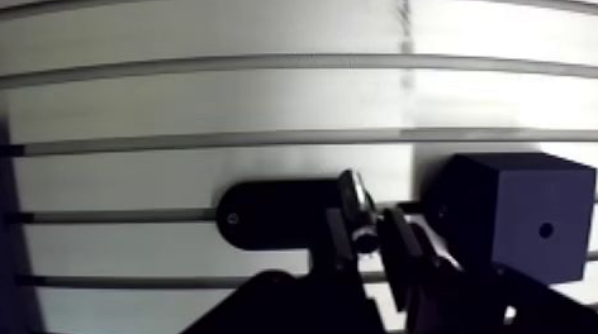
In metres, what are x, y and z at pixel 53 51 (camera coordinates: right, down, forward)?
(-0.166, -0.080, 0.294)

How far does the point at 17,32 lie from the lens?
29.0 cm

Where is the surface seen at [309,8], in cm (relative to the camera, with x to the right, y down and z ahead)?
(0.7, -10.2, 30.2)

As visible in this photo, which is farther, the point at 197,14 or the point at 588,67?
the point at 588,67

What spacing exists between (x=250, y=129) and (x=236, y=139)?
0.045 feet

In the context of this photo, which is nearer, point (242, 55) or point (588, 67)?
point (242, 55)

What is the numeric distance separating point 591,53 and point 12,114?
43.1cm

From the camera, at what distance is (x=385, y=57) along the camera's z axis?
31.8 centimetres

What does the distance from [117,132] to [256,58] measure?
10.4 centimetres

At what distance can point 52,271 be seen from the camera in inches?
12.63

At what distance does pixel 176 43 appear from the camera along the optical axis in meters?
0.300

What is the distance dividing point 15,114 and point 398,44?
0.879 ft

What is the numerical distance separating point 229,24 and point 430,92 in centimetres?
13.9

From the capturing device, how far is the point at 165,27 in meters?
0.298

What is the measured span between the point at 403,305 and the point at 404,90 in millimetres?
196

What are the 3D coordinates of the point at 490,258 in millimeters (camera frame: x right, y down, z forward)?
(112, 53, 265)

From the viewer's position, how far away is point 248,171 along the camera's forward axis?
31.8cm

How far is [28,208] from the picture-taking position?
31.2 centimetres

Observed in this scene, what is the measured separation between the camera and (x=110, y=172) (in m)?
0.312

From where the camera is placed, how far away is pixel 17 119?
30.1cm
